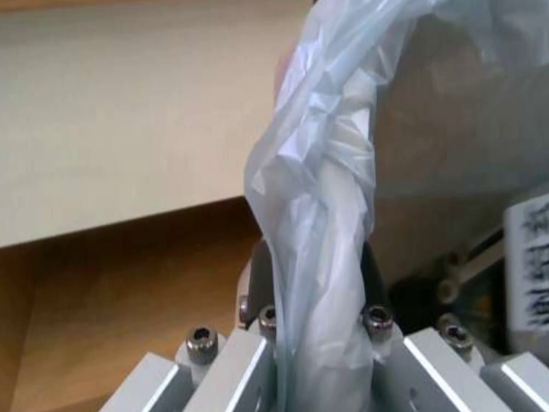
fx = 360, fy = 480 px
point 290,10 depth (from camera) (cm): 26.3
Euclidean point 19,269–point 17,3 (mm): 386
